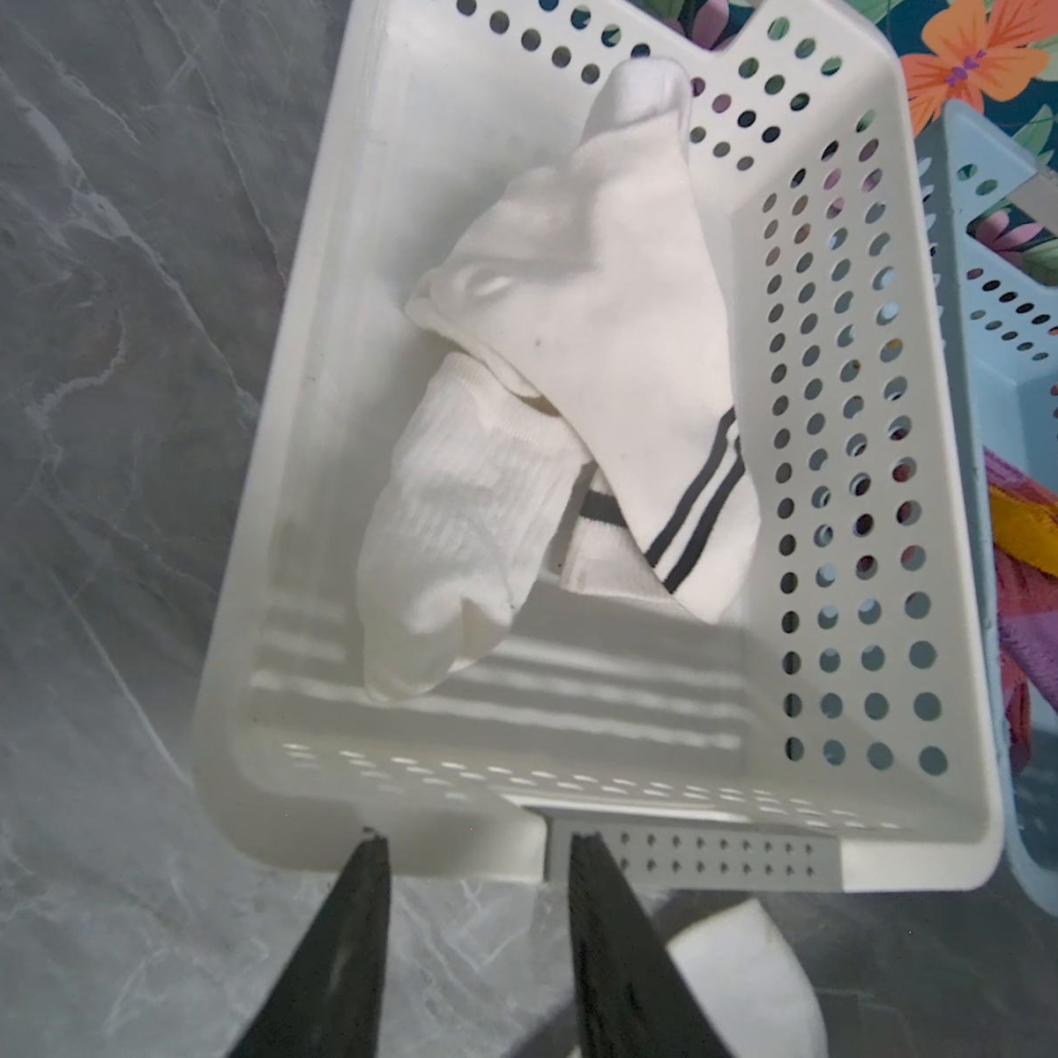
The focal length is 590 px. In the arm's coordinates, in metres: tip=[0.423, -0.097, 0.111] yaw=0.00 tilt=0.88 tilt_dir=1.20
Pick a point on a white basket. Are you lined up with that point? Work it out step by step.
White basket: at (257, 549)
Spot straight below the gripper: (463, 855)
Gap right in the image ≈ -0.040 m
Gap up in the image ≈ 0.047 m
Image right, in the arm's axes = (cos(yaw), sin(yaw)) = (cos(0.00), sin(0.00)) = (1.000, 0.000)
Image up, in the arm's axes = (-sin(yaw), cos(yaw)) = (0.000, 1.000)
Move = gap right · image right + gap up · image up = -0.040 · (1.000, 0.000) + 0.047 · (0.000, 1.000) = (-0.040, 0.047) m
Goal = tip + move = (0.423, -0.097) + (-0.040, 0.047) = (0.383, -0.050) m
Length of the move = √((-0.040)² + 0.047²) = 0.062 m
Lined up (within 0.02 m)? 0.062 ≥ 0.02, so no
